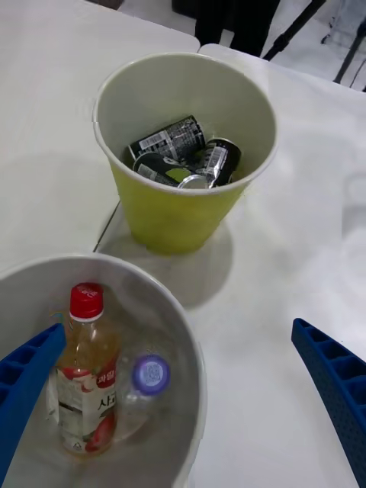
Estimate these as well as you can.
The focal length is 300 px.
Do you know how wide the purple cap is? About 30mm across.
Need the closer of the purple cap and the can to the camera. Pretty sure it's the purple cap.
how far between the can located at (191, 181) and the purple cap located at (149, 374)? That's roughly 200mm.
